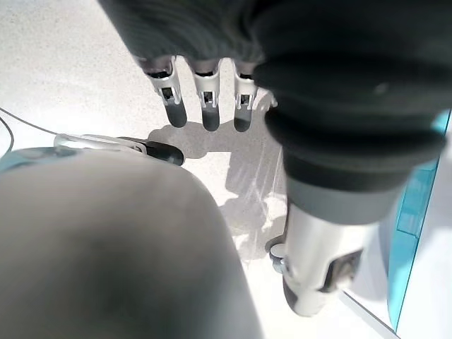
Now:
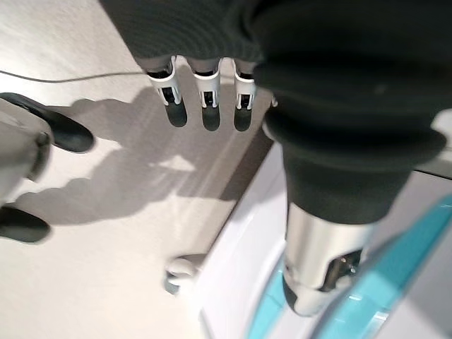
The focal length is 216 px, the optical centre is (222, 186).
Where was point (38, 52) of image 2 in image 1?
[134, 113]
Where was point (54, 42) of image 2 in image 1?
[141, 101]
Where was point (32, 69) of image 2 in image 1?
[133, 127]
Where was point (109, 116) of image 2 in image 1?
[193, 141]
